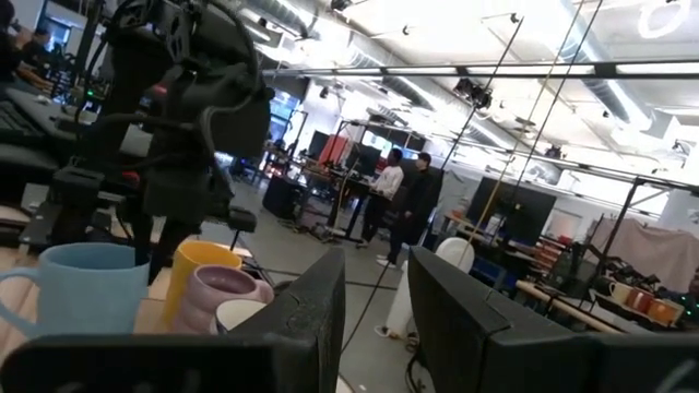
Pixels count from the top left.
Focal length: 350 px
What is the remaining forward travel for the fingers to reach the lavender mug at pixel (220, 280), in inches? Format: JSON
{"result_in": 11}
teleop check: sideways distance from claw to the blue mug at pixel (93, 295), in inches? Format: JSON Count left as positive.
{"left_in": 9}
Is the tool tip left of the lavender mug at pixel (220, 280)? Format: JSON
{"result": false}
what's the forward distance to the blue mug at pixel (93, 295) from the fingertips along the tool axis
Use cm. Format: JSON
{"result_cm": 17}
